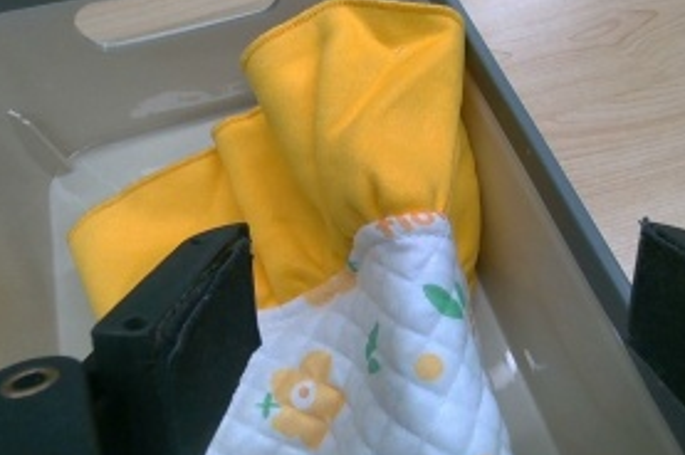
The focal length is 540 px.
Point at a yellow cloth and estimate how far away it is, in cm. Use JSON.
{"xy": [347, 157], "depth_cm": 15.4}
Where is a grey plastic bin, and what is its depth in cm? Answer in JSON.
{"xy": [23, 117], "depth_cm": 23.0}
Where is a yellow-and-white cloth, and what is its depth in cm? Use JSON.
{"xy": [359, 436], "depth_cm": 14.8}
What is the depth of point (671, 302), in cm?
8.8
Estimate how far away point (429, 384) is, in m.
0.136
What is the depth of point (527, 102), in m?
0.287
